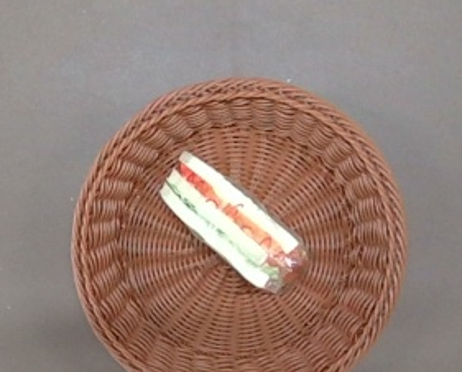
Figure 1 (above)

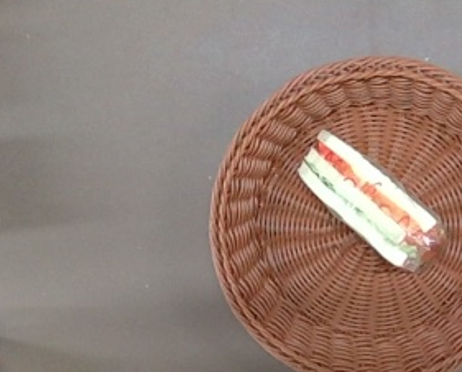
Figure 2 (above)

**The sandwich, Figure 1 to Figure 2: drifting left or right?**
right

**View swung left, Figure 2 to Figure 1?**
no

